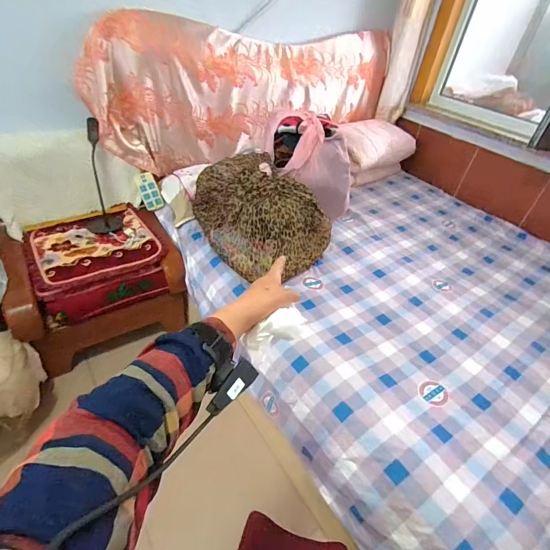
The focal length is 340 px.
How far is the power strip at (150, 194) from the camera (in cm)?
176.0
